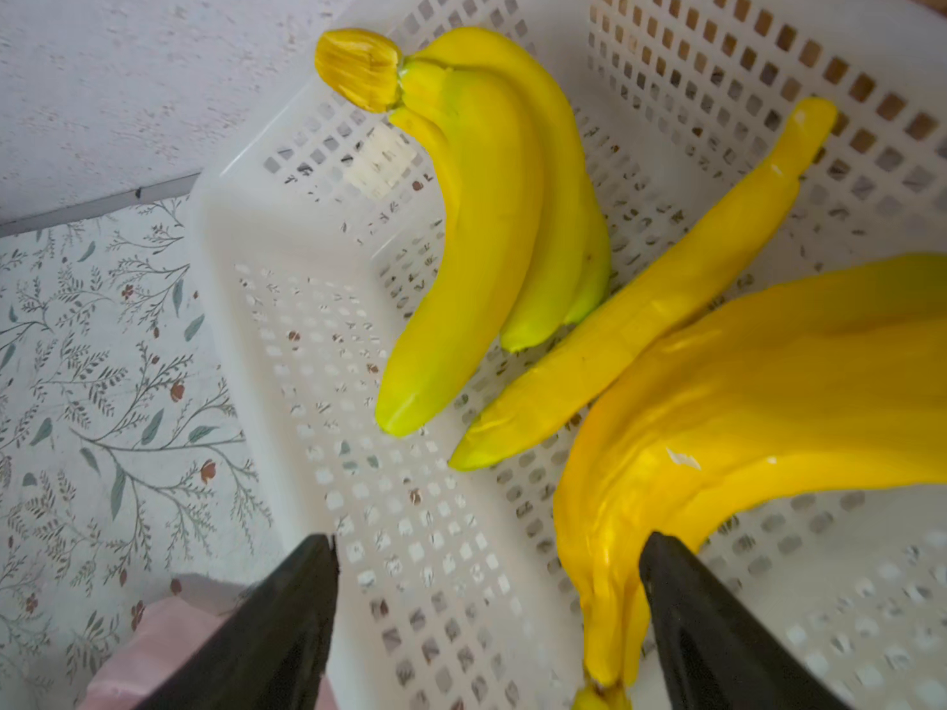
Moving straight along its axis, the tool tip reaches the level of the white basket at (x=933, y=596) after 47 mm.
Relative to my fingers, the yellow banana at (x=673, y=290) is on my right.
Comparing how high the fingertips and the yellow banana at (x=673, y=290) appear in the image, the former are lower.
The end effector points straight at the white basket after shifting 177 mm to the right and 83 mm down.
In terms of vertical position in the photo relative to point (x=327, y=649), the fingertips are further up.
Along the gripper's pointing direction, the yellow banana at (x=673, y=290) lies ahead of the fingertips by 117 mm.
